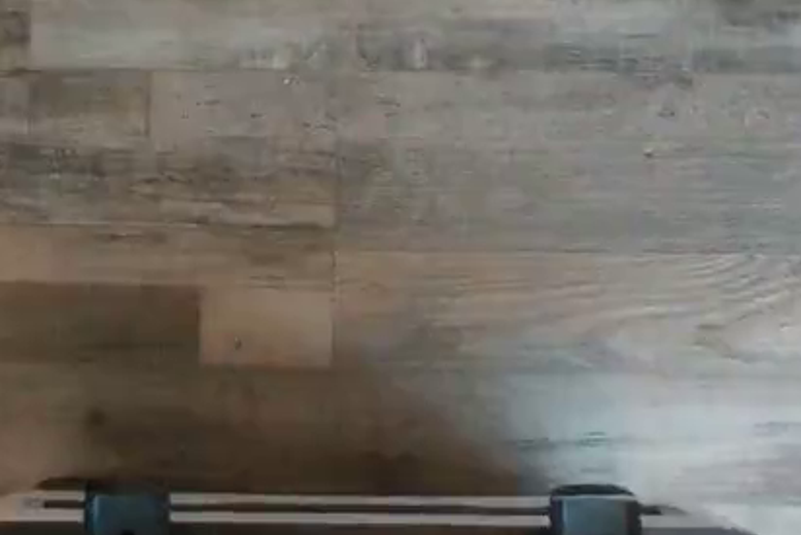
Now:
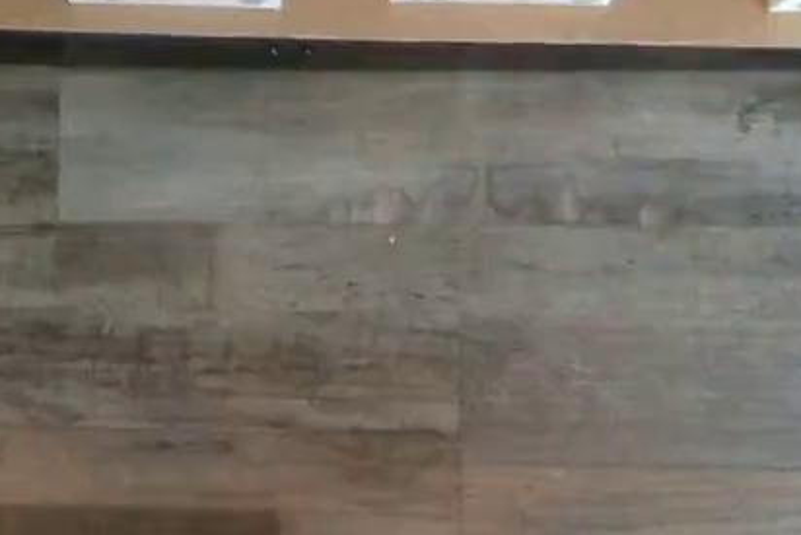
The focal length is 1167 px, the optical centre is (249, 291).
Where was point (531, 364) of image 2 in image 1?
[388, 175]
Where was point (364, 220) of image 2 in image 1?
[265, 67]
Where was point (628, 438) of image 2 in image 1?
[458, 230]
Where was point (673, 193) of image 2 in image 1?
[496, 46]
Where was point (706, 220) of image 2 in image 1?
[520, 67]
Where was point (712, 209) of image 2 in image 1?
[524, 58]
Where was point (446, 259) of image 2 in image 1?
[326, 97]
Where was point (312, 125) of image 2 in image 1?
out of view
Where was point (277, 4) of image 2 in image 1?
out of view
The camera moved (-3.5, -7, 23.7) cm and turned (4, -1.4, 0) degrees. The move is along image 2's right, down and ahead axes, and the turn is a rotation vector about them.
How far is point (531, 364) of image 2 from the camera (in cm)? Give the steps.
Match in image 1: (388, 175)
Lens distortion: small
Corrected for the turn = (388, 175) rotated by (-4, 1.4, 0) degrees = (416, 257)
Parallax in x = 416 - 531 = -115 px
Pixels from centre = 416 - 249 = 167 px
Depth = (focal length × move right - pixels from centre × move ahead) / parallax = (1167 × (-3.5) - 167 × 23.7) / (-115) = (-4084.5 - 3957.9) / (-115) = -8042.4 / (-115) = 69.9 cm
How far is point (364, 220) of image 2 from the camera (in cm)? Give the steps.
Match in image 1: (265, 67)
Lens distortion: small
Corrected for the turn = (265, 67) rotated by (-4, 1.4, 0) degrees = (293, 150)
Parallax in x = 293 - 364 = -71 px
Pixels from centre = 293 - 249 = 44 px
Depth = (focal length × move right - pixels from centre × move ahead) / parallax = (1167 × (-3.5) - 44 × 23.7) / (-71) = (-4084.5 - 1042.8) / (-71) = -5127.3 / (-71) = 72.2 cm
